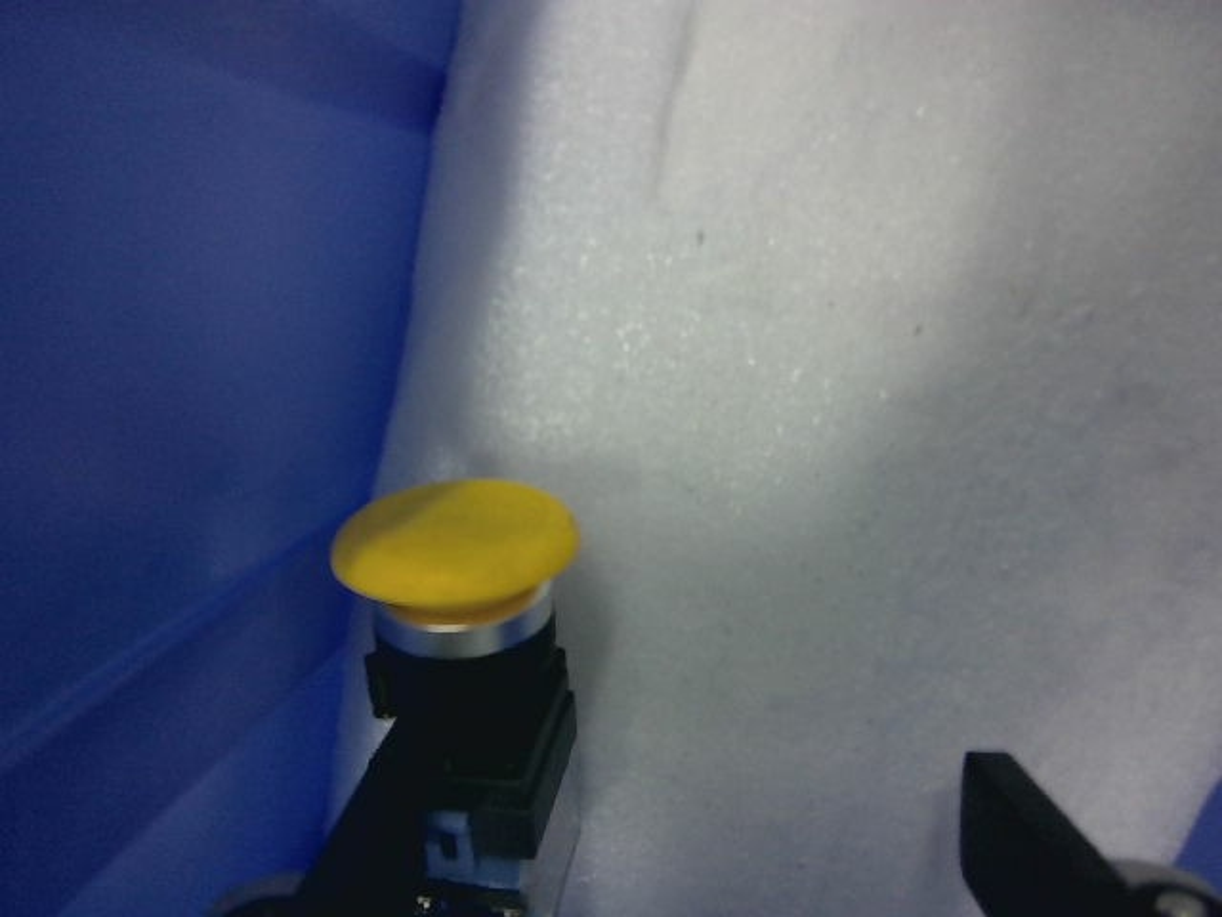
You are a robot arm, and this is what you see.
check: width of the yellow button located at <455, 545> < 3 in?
Yes

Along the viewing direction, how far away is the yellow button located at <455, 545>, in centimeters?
13.7

